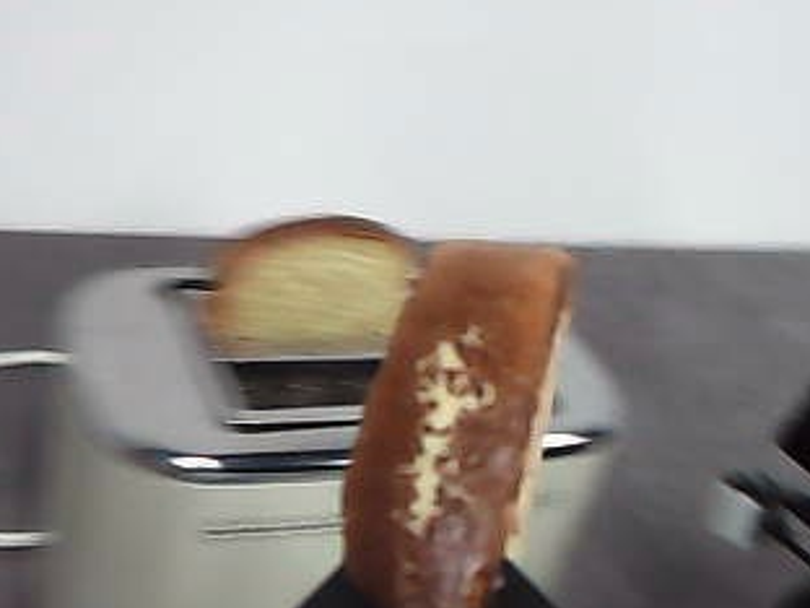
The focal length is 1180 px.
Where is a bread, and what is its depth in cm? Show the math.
Location: (315, 284)
Edge pixels: (309, 219), (312, 352)
Size in the image = √((312 - 309)² + (352 - 219)²) = 133 px
Physical size ≈ 6.1 cm
Distance = focal length · physical size / size in the image = 1180 · 6.1 / 133 = 54.1 cm
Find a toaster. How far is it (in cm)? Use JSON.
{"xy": [193, 461], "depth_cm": 45.2}
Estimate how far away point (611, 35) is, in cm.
104.9
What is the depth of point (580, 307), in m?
1.033
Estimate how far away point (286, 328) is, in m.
0.543
